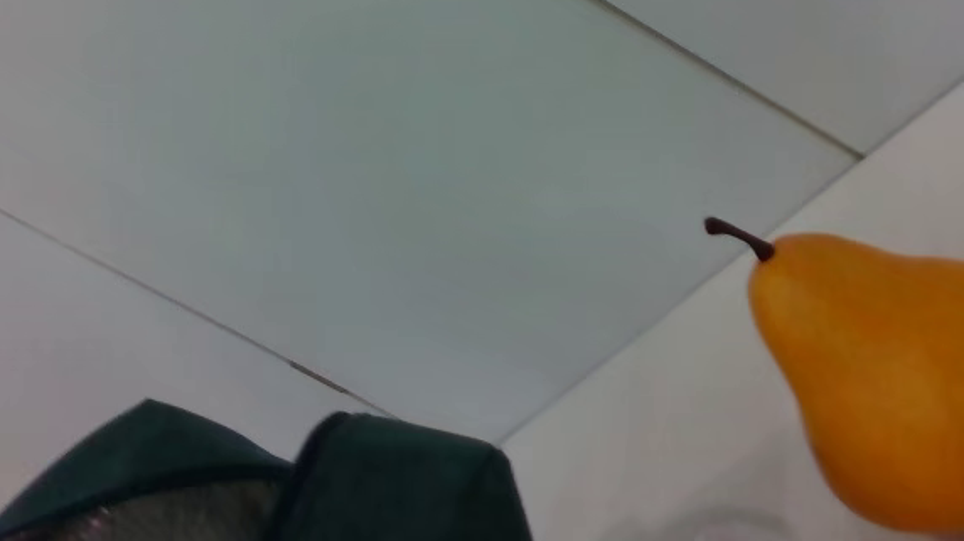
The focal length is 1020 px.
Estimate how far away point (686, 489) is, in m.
0.478
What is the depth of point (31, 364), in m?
0.792
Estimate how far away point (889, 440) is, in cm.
25.9
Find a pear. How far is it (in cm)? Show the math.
Pixel: (872, 381)
Edge pixels: (834, 236), (834, 491)
Span in pixels = 491 − 236 = 255 px
Physical span ≈ 6.8 cm
Depth = focal length × physical span / span in pixels = 1020 × 6.8 / 255 = 27.2 cm
